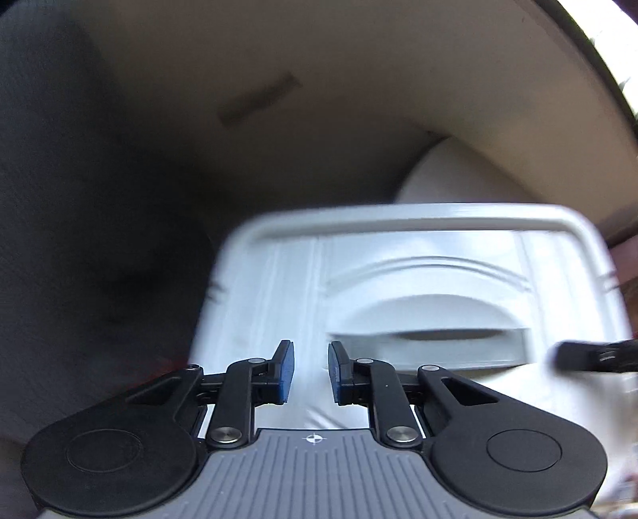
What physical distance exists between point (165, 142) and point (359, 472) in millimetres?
474

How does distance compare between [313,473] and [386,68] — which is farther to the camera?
[386,68]

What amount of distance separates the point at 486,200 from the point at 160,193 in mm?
478

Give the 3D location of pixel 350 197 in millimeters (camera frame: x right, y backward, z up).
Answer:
(54, -487, 130)

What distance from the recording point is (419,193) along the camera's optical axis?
0.304 meters

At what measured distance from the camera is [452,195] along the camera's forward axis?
32.4cm

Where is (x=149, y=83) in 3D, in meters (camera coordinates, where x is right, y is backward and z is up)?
(-0.224, -0.287, 0.254)

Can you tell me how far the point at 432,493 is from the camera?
4.3 centimetres

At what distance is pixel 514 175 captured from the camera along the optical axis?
388 millimetres

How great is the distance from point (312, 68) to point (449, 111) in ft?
0.594

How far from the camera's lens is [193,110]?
337 mm

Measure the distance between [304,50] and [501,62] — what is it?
0.764ft

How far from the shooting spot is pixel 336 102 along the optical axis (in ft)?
1.080

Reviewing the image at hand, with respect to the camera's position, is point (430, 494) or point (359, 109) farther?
point (359, 109)

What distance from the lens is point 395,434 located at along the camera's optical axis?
0.061 m

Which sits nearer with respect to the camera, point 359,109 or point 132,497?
point 132,497

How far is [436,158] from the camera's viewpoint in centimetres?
34.2
